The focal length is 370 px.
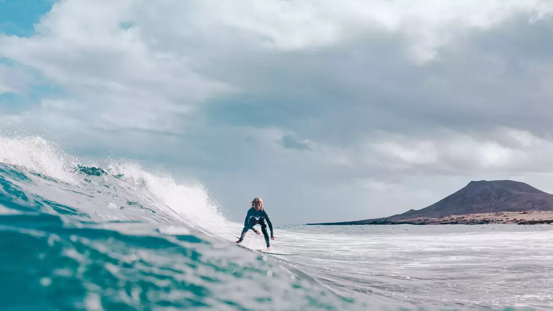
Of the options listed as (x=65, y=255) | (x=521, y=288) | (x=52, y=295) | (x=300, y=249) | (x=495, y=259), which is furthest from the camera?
(x=300, y=249)

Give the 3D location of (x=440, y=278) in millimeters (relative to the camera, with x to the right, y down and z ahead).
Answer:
(4635, 3489, 10430)

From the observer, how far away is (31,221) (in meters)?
7.07

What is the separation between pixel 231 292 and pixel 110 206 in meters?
5.00

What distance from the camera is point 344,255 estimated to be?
15.7 metres

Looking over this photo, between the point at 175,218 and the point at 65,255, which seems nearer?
the point at 65,255

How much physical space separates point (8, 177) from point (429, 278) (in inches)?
459

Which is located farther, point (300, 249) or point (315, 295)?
point (300, 249)

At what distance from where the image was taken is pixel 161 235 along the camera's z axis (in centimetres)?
738

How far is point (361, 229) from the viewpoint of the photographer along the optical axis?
51.8 m

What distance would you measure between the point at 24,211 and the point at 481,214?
8865 centimetres

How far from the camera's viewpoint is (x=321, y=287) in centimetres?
745

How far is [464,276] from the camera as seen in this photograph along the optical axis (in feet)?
35.2

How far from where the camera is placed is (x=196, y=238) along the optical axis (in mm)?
7598

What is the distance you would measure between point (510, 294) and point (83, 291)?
8.83 metres

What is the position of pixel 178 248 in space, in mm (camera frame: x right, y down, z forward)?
(-1914, 1821, 7172)

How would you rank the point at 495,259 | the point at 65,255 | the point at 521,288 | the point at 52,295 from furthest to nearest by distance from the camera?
the point at 495,259 → the point at 521,288 → the point at 65,255 → the point at 52,295

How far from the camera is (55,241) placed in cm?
649

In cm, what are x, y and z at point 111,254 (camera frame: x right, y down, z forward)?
(-294, 177, 656)

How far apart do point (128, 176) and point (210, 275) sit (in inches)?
624

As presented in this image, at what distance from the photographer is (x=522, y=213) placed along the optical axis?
75.1 meters

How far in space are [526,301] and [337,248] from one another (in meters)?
11.4
